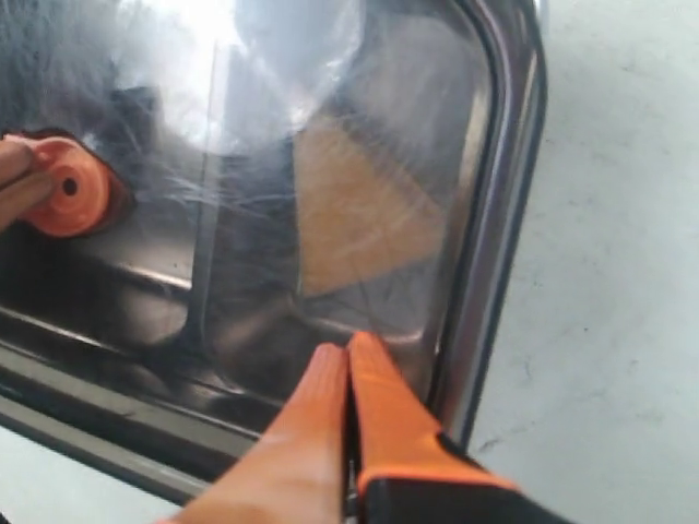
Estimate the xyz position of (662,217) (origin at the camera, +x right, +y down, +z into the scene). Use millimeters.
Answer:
(94, -6, 162)

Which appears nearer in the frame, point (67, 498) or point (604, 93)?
point (604, 93)

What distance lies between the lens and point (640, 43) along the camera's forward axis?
0.520 feet

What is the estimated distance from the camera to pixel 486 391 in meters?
0.189

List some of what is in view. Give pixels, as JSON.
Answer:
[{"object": "cheese", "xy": [360, 213]}]

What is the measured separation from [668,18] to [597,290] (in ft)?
0.270

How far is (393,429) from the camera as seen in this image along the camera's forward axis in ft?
0.266

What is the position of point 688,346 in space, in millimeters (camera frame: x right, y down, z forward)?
(103, 33, 165)

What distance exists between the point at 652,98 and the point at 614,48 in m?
0.019

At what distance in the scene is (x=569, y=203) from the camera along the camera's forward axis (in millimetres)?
170

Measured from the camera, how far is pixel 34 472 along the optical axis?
0.898 ft

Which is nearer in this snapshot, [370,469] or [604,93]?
[370,469]

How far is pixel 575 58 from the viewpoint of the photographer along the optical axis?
0.164 m

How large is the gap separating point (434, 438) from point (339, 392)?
0.021m

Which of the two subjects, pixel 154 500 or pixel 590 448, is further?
pixel 154 500

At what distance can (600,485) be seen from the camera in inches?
7.08

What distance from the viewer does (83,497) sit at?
0.867ft
